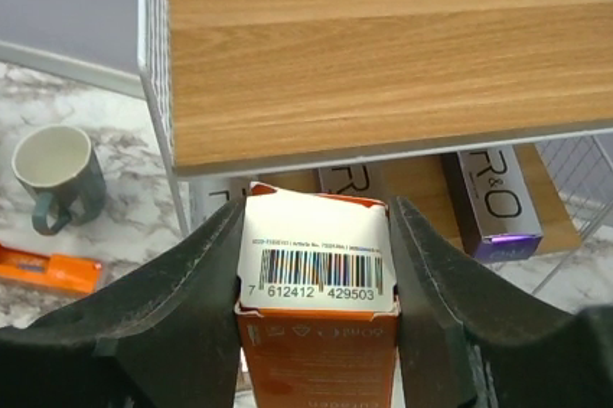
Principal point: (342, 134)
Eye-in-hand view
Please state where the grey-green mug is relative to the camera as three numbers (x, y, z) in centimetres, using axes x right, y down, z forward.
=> (-32.2, 3.3, 63.1)
